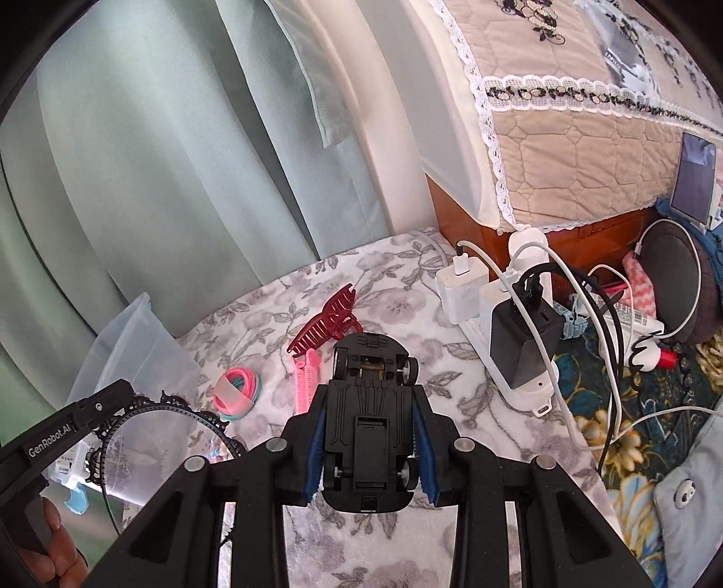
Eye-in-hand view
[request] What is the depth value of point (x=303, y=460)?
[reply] roughly 7.2 centimetres
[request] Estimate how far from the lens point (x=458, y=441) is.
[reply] roughly 7.7 centimetres
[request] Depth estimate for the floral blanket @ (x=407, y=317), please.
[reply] roughly 32.5 centimetres
